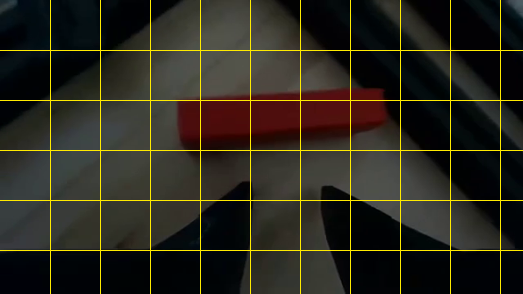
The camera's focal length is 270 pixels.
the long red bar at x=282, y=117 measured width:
0.02 meters.
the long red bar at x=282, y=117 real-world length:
0.08 meters.
